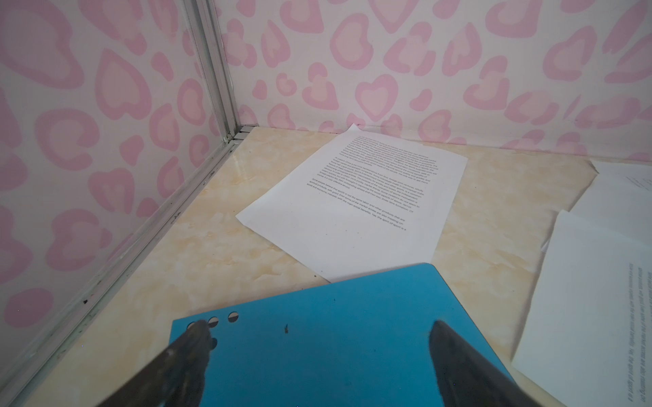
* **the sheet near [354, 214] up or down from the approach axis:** down
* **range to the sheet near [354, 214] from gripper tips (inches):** 8
